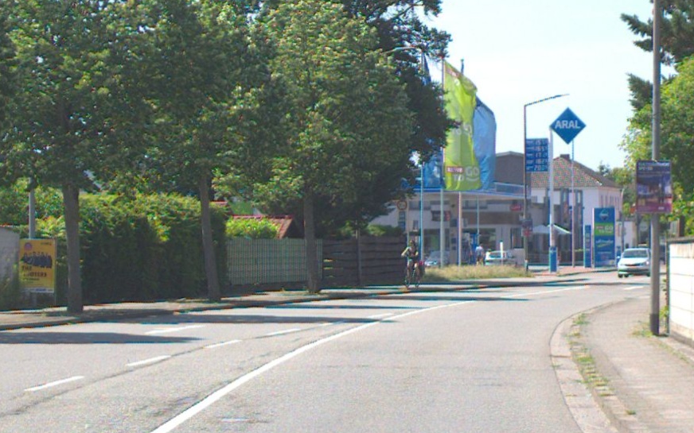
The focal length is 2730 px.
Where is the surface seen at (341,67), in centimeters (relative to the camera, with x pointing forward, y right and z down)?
(7861, -14, -427)

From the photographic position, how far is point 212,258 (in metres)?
75.2

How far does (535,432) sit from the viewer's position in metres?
22.1

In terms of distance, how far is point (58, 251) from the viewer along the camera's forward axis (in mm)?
63542

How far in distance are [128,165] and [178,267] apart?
1281cm

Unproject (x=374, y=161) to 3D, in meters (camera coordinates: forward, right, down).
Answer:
(78.70, 0.80, -1.58)

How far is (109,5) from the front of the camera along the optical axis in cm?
5752

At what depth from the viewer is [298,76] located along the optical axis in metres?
68.3

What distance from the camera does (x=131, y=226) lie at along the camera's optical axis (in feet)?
224

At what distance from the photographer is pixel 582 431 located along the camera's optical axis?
73.9 ft

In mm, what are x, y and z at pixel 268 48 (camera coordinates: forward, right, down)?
(68552, -1975, -4196)

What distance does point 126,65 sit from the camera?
54.3m

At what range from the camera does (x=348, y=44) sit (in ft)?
259

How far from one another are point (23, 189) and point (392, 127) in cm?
1576
